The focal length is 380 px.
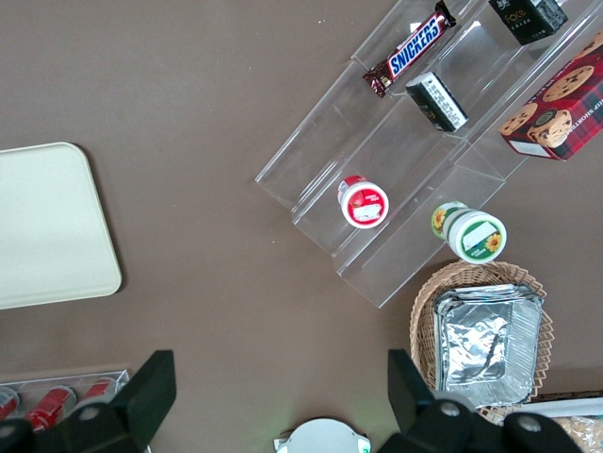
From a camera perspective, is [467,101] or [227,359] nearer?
[467,101]

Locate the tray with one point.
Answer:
(47, 227)

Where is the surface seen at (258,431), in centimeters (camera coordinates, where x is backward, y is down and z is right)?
(-71.7, 39.6, -9.3)

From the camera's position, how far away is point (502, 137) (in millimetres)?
490

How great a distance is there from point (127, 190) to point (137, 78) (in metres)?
0.165

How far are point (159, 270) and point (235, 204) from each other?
171 mm

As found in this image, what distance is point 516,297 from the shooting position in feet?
1.852

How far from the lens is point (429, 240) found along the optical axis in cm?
52.6

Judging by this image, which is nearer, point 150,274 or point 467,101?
point 467,101

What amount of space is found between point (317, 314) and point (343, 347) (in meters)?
0.083

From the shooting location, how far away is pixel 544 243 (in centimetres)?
62.8

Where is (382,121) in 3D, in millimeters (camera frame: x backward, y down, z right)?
(-551, -151, 110)

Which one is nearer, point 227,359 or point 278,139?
point 278,139

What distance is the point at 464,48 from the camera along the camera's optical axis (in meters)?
0.525

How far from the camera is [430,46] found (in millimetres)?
482

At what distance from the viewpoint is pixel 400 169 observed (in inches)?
23.18

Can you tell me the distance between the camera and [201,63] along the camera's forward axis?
53.2 centimetres

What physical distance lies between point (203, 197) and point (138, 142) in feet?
0.408
